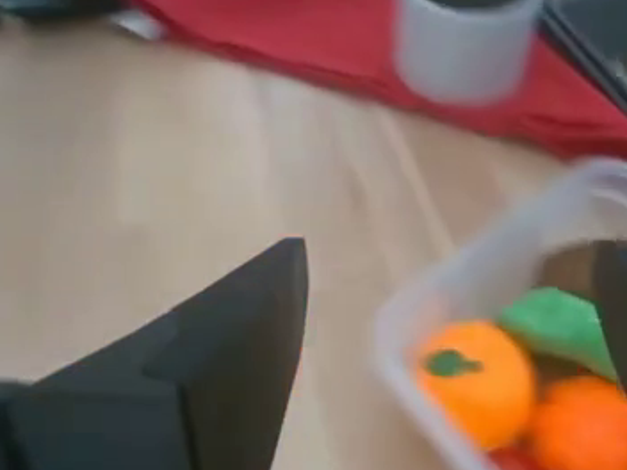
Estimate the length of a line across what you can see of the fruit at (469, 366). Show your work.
True size ~ 5.3 cm
Edges: (437, 334), (527, 425)
Size in the image = sqrt((527 - 437)**2 + (425 - 334)**2) = 128 px
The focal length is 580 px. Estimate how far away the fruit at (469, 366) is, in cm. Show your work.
Distance = focal length * true size / size in the image = 580 * 5.3 / 128 = 24.0 cm
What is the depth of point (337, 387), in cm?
28.1
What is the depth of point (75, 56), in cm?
44.8
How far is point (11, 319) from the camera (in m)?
0.297
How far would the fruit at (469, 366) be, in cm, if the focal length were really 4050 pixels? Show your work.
Distance = focal length * true size / size in the image = 4050 * 5.3 / 128 = 167.7 cm
